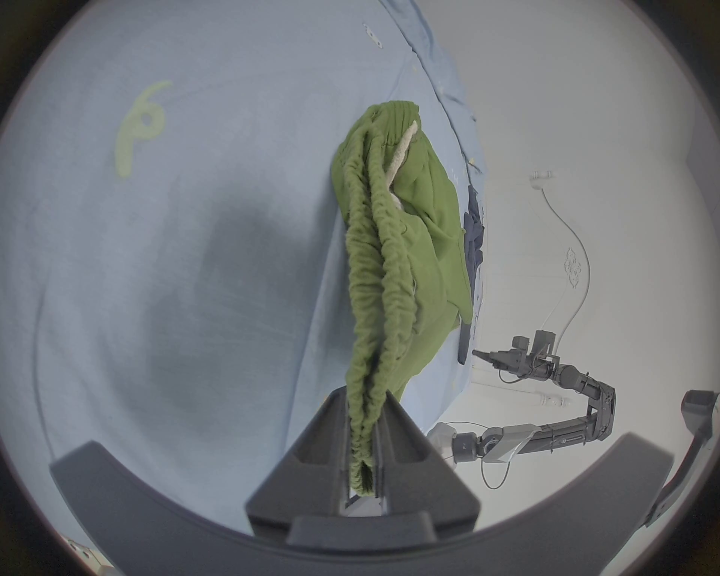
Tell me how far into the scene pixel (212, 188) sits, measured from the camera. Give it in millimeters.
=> About 72 millimeters.
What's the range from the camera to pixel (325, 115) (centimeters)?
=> About 11.7 centimeters.
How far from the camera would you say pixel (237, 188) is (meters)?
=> About 0.082 meters.
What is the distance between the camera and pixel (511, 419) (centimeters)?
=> About 69.9 centimeters.
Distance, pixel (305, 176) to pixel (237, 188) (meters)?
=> About 0.046 meters.
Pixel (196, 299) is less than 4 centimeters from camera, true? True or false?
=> False.
